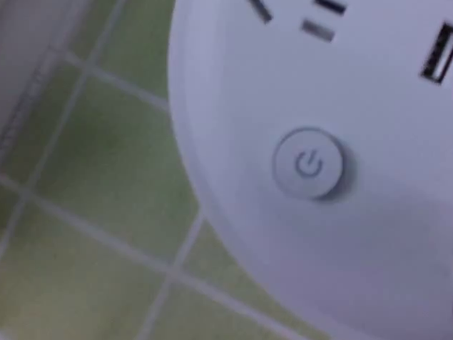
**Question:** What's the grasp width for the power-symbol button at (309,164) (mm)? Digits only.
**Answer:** 17

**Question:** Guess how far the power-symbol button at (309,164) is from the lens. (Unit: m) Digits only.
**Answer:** 0.153

